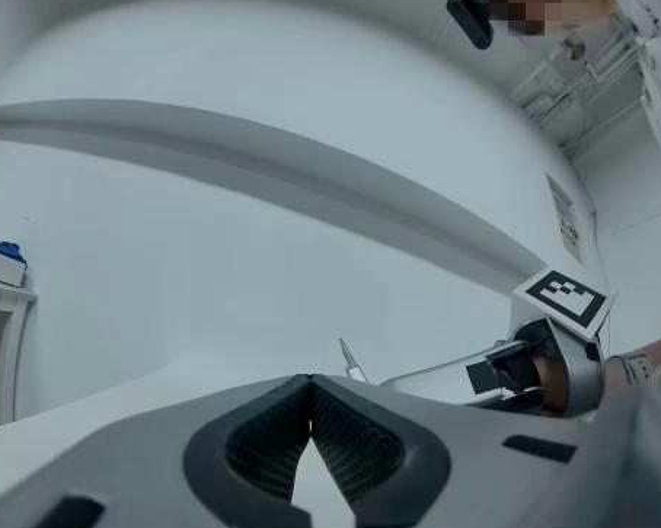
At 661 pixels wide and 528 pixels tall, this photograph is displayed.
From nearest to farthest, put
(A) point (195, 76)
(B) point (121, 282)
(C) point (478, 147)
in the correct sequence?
(B) point (121, 282)
(A) point (195, 76)
(C) point (478, 147)

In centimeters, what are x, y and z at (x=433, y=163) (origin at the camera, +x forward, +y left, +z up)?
(69.3, -35.6, 34.3)

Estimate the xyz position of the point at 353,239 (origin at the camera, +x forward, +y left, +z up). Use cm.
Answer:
(71.5, -7.4, 8.1)

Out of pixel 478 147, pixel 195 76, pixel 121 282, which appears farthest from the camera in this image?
pixel 478 147

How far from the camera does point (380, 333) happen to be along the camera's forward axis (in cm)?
66.5

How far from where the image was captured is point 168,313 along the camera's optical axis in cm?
50.6

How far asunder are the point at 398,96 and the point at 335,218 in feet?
1.963

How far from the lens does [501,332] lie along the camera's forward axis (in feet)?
2.670

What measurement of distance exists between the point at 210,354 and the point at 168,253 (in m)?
0.317

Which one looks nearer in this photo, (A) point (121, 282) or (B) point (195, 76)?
(A) point (121, 282)

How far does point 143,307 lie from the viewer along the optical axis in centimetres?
48.7

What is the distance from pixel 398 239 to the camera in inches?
30.06

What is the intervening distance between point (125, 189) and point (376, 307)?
92.4 cm

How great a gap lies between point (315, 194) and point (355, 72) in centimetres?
59.0

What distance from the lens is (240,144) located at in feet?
2.086

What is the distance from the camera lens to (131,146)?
573mm

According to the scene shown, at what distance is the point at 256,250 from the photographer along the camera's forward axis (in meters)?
0.619

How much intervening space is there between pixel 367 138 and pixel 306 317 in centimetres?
57.8

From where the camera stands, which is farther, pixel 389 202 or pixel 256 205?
pixel 389 202

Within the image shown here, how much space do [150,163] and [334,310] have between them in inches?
31.59

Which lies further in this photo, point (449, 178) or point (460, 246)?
point (460, 246)

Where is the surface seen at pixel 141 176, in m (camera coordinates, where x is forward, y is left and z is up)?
(0.564, 0.632, 0.305)

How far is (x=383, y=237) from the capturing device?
74.8 centimetres
